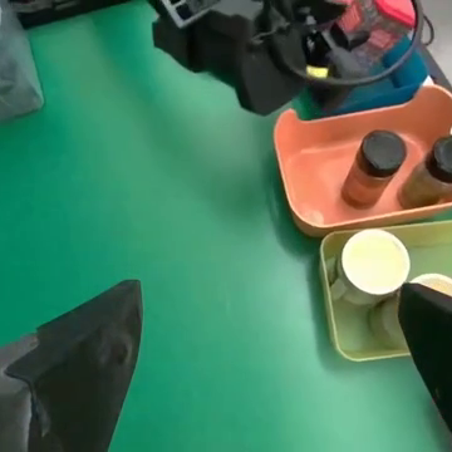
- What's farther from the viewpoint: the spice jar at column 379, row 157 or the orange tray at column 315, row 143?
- Comparing the orange tray at column 315, row 143 and the spice jar at column 379, row 157, the more distant object is the orange tray.
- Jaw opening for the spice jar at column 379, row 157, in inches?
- In reality, the spice jar at column 379, row 157 is 1.6 in wide.
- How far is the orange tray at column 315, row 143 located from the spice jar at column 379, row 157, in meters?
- Between the orange tray at column 315, row 143 and the spice jar at column 379, row 157, the distance is 0.125 m.
